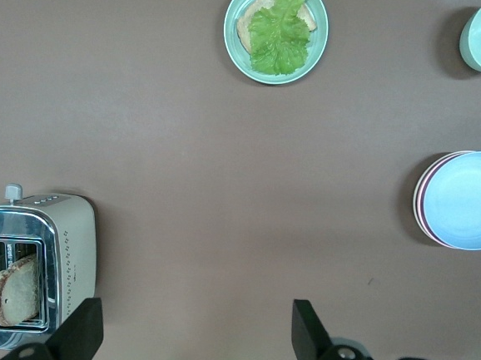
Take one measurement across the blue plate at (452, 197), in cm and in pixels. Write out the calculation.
Physical span ≈ 17.8 cm
Edges: (451, 160), (451, 245)
Span in the image = 245 − 160 = 85 px
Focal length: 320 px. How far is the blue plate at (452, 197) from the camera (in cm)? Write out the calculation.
Distance from the camera = focal length × physical span / span in the image = 320 × 17.8 / 85 = 67.0 cm
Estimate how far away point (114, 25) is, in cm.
62.9
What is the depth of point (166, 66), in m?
0.64
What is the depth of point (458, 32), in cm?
62.7
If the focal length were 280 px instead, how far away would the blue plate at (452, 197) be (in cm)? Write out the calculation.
Distance from the camera = focal length × physical span / span in the image = 280 × 17.8 / 85 = 58.6 cm
